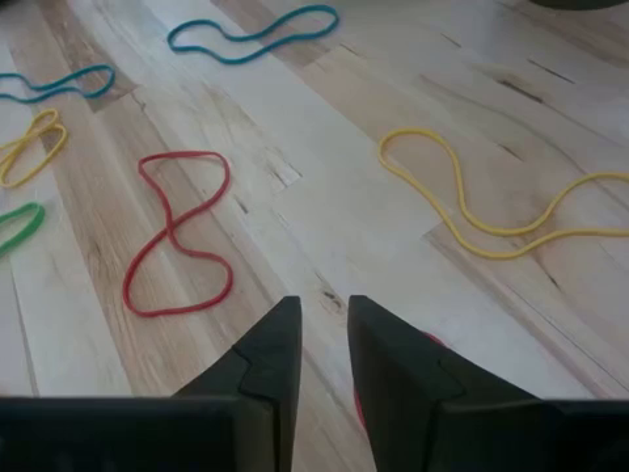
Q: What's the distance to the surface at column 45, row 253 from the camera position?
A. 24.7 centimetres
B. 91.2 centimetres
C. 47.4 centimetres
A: A
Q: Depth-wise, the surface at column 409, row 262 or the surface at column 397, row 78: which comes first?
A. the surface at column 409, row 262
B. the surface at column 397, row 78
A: A
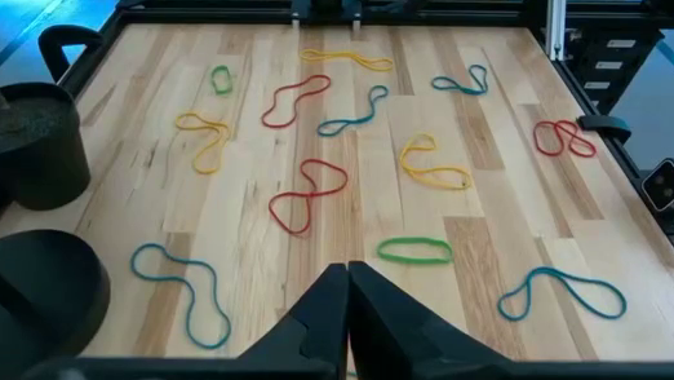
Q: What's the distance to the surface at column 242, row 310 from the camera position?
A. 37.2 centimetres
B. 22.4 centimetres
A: A
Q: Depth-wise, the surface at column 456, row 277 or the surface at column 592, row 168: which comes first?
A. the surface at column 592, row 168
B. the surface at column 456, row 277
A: B
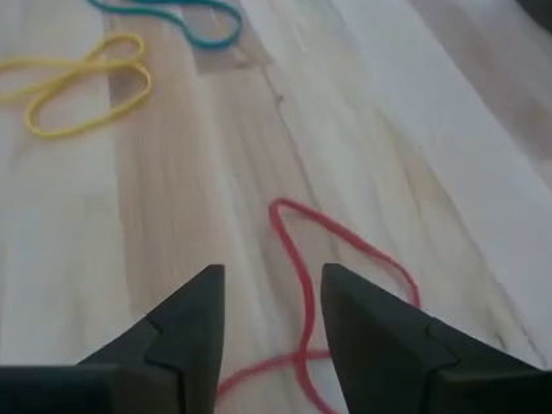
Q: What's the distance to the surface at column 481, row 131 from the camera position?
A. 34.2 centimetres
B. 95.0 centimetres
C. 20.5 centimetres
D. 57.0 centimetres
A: C
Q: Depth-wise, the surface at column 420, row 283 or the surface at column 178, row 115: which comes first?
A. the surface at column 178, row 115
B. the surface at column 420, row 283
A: B
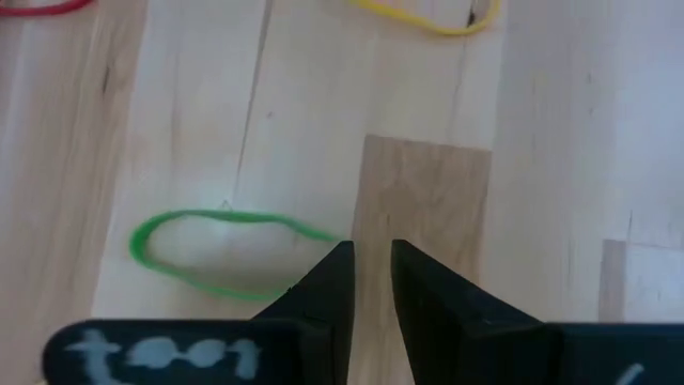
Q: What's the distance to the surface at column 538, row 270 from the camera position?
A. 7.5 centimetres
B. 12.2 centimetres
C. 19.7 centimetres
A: B
